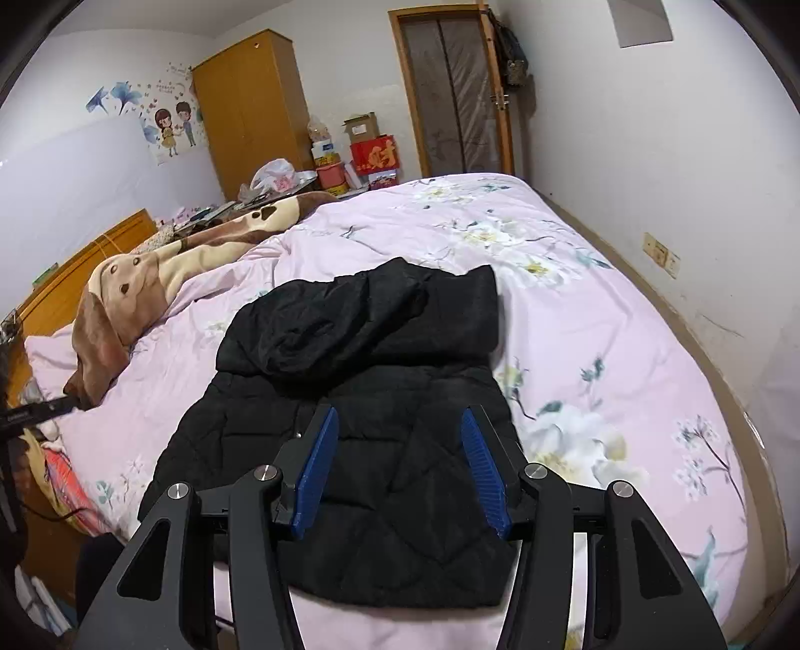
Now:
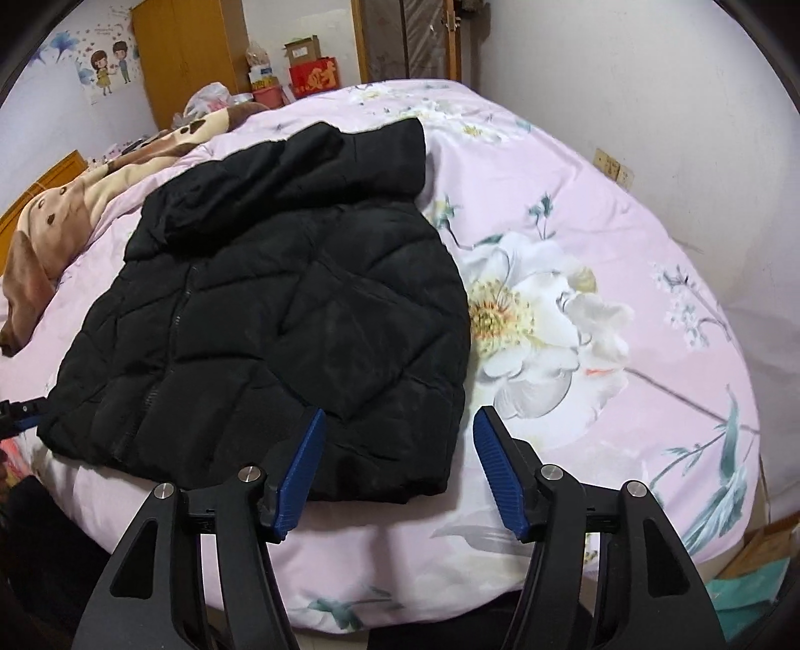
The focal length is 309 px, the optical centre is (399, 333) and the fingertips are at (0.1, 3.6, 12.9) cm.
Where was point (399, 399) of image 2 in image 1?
[478, 554]
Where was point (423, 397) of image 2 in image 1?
[493, 555]
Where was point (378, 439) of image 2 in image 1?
[463, 577]
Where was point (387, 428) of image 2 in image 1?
[468, 571]
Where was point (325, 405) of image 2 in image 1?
[429, 553]
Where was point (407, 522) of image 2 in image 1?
[473, 620]
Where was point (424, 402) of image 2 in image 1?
[493, 559]
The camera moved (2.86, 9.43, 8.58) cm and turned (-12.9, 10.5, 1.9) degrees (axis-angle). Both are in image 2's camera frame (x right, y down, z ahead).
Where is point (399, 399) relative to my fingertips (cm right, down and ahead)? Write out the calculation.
Same point in image 1: (478, 554)
Lens distortion: too large to triangulate
Estimated depth ≈ 15.7 cm
Right of the camera = (x - centre x) * depth / focal length = (399 - 399) * 15.7 / 309 = 0.0 cm
Down from the camera = (y - centre y) * depth / focal length = (399 - 333) * 15.7 / 309 = 3.4 cm
Offset = (right, down, depth) - fingertips = (0.0, 3.4, 15.7) - (0.1, 3.6, 12.9) = (-0.1, -0.2, 2.8) cm
Between the fingers? no
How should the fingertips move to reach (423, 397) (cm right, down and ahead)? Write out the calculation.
Same point in image 1: (493, 555)
Lens distortion: too large to triangulate
Estimated depth ≈ 15.5 cm
Right of the camera = (x - centre x) * depth / focal length = (423 - 399) * 15.5 / 309 = 1.2 cm
Down from the camera = (y - centre y) * depth / focal length = (397 - 333) * 15.5 / 309 = 3.2 cm
Offset = (right, down, depth) - fingertips = (1.2, 3.2, 15.5) - (0.1, 3.6, 12.9) = (1.1, -0.4, 2.6) cm
Between the fingers? no
